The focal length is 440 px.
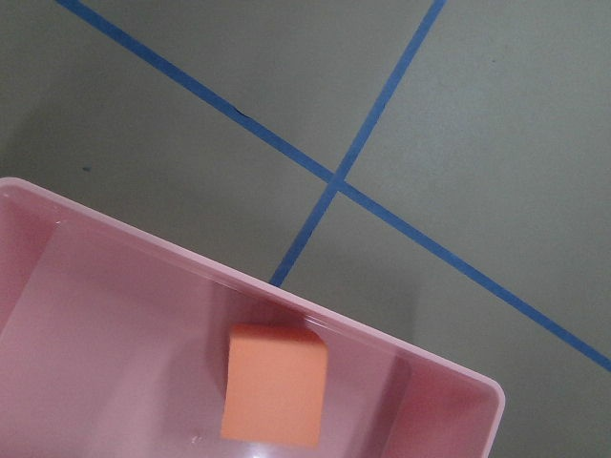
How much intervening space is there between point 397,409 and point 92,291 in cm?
25.7

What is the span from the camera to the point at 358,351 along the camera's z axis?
36.1 cm

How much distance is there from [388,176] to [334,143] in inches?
2.14

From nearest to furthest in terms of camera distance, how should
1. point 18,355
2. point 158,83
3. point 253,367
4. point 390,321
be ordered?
point 253,367
point 18,355
point 158,83
point 390,321

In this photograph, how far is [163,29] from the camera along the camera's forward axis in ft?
1.131

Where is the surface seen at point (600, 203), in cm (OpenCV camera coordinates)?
(29.0, -2.7, 43.3)

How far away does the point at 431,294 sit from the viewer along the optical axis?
38.4 cm

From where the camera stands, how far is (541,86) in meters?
0.424

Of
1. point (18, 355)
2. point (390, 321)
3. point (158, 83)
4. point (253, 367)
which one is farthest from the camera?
point (390, 321)

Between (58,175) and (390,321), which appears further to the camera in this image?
(390,321)

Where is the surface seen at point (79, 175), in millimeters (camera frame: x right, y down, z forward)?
(-165, -41, 324)

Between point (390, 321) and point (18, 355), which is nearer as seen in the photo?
point (18, 355)

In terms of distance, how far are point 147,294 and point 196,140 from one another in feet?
0.403

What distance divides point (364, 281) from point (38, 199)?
241 millimetres

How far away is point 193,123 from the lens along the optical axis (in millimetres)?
346

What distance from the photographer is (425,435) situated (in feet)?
1.083

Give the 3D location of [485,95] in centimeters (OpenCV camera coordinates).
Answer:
(16.6, -12.5, 40.9)

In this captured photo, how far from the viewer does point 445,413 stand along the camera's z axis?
0.321 metres

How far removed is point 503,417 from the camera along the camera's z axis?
1.294 ft

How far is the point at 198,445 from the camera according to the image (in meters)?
0.328

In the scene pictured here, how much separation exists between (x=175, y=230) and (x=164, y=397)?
0.123 meters

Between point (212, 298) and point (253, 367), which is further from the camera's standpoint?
point (212, 298)

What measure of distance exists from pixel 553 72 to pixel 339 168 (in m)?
0.242
